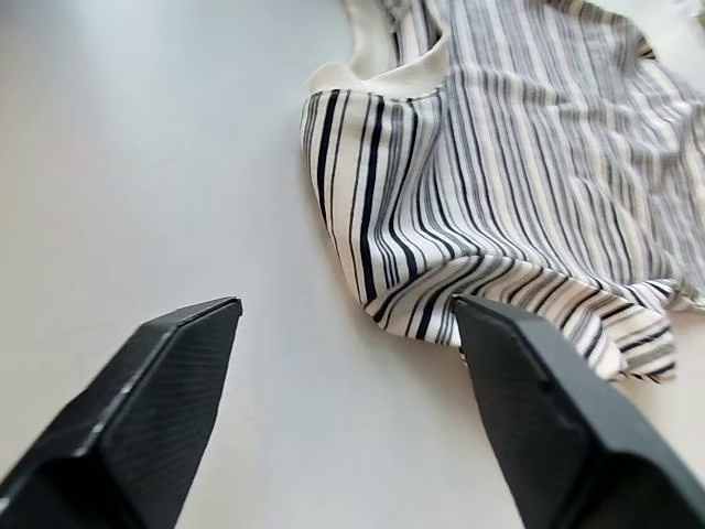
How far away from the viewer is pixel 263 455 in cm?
12.9

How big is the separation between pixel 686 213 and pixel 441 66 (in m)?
0.26

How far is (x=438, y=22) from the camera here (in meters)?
0.23

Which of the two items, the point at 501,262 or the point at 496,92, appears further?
the point at 496,92

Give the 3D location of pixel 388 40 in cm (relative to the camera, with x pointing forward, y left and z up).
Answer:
(21.9, -2.5, 16.0)

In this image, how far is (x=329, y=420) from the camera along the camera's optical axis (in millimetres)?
143

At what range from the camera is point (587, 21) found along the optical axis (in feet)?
1.07

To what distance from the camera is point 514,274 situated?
0.17 meters

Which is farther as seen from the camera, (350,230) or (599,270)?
(599,270)

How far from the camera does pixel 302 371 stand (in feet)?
0.47

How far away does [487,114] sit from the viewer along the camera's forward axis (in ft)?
0.75

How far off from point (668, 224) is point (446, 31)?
8.99 inches

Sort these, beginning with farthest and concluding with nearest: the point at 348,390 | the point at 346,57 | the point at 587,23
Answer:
the point at 587,23, the point at 346,57, the point at 348,390

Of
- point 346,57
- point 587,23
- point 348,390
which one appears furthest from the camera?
point 587,23

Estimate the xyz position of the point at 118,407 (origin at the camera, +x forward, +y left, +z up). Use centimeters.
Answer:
(5.4, 3.8, -2.0)

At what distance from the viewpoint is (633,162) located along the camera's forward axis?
0.899 ft

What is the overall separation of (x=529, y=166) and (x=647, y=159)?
0.470ft

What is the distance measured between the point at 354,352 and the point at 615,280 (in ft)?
0.61

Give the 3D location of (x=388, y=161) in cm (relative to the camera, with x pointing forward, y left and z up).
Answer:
(16.5, -1.9, 6.1)

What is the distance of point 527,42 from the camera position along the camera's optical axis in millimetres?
278

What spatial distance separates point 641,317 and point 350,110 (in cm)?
20.4

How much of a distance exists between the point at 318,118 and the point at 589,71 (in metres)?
0.29
